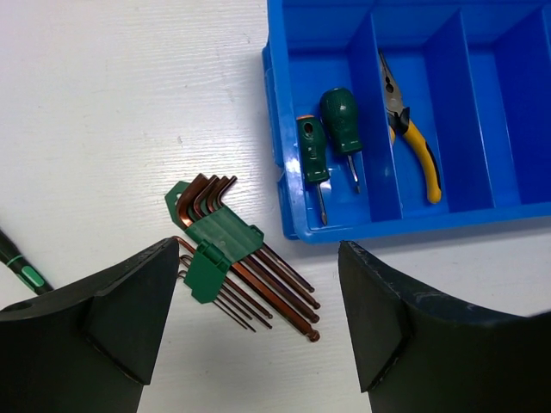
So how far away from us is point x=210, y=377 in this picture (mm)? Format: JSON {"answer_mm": 295}
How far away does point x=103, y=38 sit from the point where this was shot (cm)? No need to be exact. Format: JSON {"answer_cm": 31}
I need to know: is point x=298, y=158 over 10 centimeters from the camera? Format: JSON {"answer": true}
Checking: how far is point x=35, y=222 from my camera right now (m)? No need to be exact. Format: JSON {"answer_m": 0.29}
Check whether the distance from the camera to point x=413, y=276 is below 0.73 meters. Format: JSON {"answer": true}
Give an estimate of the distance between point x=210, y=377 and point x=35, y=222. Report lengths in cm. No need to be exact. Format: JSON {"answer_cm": 20}
